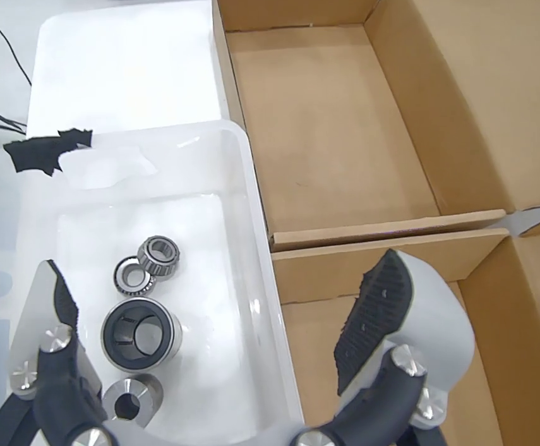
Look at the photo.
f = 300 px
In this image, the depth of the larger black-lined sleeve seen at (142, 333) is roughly 20 cm.
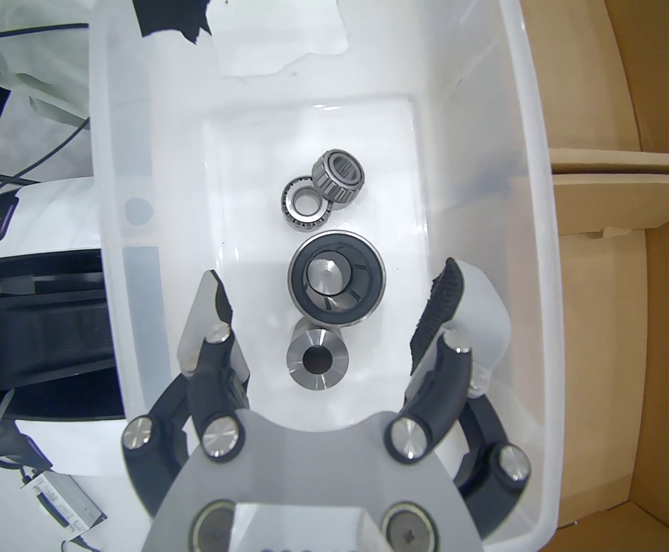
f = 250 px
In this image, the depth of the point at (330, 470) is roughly 5 cm.
